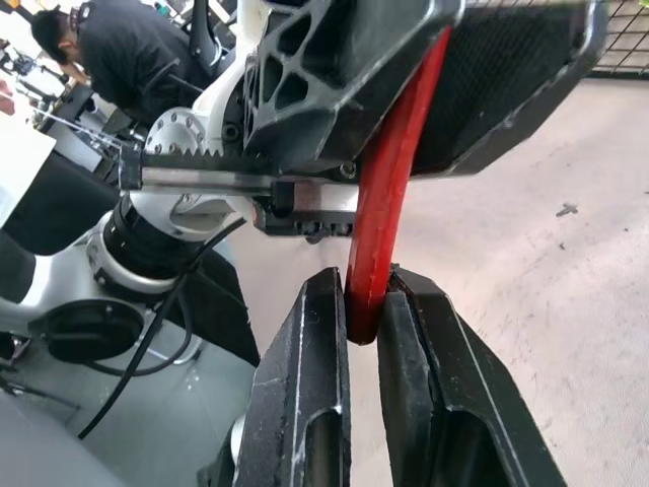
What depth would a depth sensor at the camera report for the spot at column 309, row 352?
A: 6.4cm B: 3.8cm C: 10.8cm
A
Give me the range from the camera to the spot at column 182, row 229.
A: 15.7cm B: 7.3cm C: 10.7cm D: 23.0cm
D
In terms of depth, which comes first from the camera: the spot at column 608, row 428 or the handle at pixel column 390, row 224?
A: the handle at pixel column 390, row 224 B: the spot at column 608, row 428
A
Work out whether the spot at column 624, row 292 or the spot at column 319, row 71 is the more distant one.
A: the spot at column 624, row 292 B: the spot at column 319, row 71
A
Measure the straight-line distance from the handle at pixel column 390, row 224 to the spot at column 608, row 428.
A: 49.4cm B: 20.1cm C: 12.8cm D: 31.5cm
C
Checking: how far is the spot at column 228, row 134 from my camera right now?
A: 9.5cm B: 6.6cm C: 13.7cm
C
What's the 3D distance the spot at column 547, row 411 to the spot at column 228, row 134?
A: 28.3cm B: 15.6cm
B
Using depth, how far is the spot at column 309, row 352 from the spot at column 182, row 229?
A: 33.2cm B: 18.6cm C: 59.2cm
B
